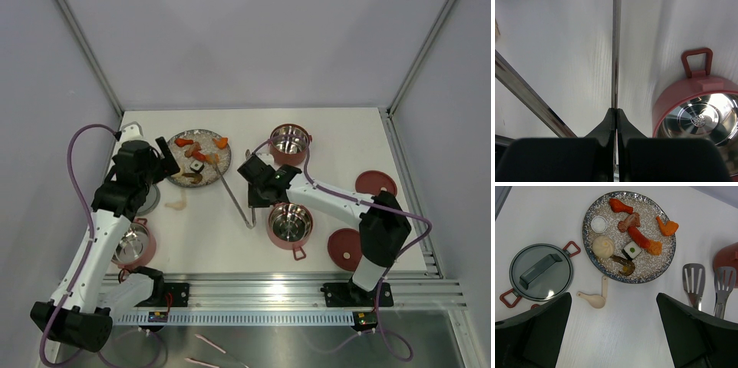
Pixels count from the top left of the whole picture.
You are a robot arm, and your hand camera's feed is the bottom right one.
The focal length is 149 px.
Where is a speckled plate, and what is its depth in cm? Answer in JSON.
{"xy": [585, 229], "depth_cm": 39.3}
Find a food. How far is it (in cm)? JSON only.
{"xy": [638, 237], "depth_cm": 38.7}
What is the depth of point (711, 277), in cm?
47.9
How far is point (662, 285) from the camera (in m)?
0.437
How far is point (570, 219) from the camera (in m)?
0.403
